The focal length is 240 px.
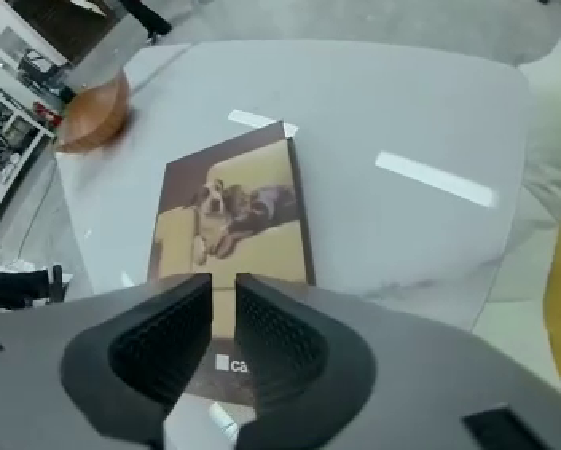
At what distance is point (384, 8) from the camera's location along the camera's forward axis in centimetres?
82.8

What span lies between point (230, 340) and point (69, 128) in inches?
23.50

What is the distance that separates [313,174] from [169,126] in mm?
274

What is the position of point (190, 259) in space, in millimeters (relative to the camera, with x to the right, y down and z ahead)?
(-81, 34, 218)

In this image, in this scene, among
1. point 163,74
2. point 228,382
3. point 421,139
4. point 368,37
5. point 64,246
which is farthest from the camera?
point 64,246

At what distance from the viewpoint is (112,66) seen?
6.884ft

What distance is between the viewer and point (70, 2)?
7.568ft

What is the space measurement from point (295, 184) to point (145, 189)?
0.808ft

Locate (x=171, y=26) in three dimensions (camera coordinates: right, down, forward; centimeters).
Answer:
(-109.5, -206.7, 179.6)

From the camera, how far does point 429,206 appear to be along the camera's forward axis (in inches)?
7.66

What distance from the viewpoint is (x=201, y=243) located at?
0.219 metres

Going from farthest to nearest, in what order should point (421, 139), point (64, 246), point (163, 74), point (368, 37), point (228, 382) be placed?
1. point (64, 246)
2. point (368, 37)
3. point (163, 74)
4. point (421, 139)
5. point (228, 382)

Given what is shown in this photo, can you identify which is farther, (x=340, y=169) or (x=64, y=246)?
(x=64, y=246)

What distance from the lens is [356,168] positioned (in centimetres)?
22.6

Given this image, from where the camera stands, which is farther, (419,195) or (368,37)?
(368,37)

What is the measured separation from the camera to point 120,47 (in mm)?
2281

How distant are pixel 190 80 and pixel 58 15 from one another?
5.879 m

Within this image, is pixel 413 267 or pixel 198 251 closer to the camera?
pixel 413 267

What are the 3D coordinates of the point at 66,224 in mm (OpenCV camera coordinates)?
(-1467, 86, 1306)

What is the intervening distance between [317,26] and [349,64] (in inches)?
40.89

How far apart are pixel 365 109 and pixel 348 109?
0.063ft

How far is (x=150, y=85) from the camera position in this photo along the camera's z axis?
453 mm

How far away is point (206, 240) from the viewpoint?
0.715 ft
